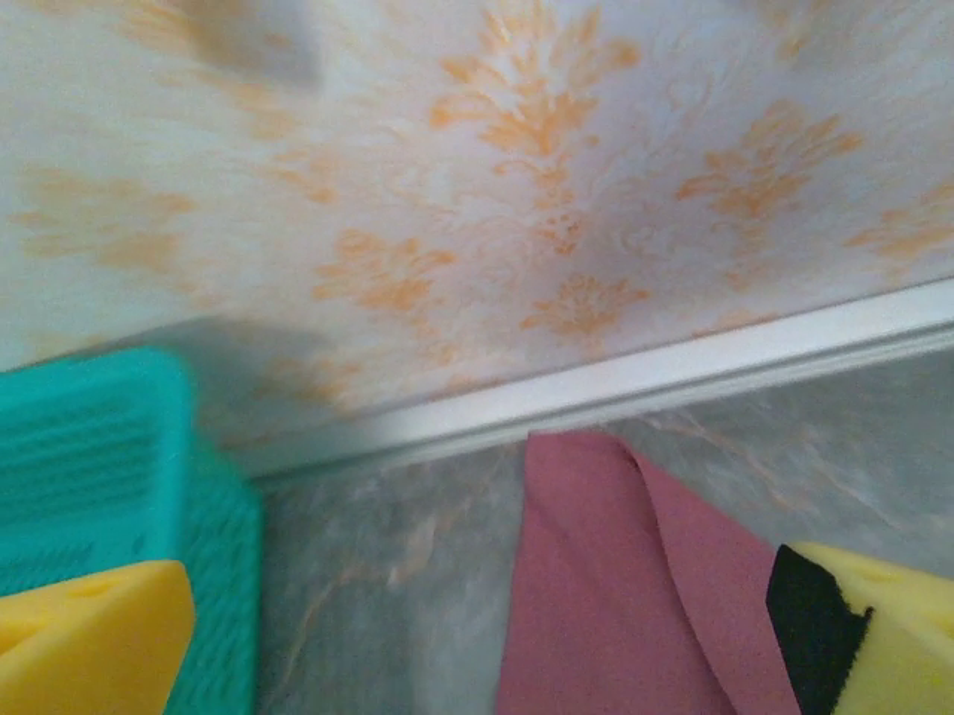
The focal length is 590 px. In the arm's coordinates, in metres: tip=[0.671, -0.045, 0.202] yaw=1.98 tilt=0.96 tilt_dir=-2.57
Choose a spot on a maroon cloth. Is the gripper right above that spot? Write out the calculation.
Maroon cloth: at (641, 617)
Going straight down, the gripper lands at: (582, 633)
Error right in the picture ≈ 0.024 m
Error up in the picture ≈ 0.006 m
Picture right, in the arm's axes = (cos(yaw), sin(yaw)) = (cos(1.98), sin(1.98)) = (-0.398, 0.917)
Picture up, in the arm's axes = (-sin(yaw), cos(yaw)) = (-0.917, -0.398)
Move = error right * picture right + error up * picture up = 0.024 * (-0.398, 0.917) + 0.006 * (-0.917, -0.398) = (-0.015, 0.020) m
New position = tip + move = (0.671, -0.045) + (-0.015, 0.020) = (0.656, -0.025) m
Distance to move = sqrt((-0.015)^2 + 0.020^2) = 0.025 m
Lined up (within 0.02 m)? 0.025 >= 0.02, so no
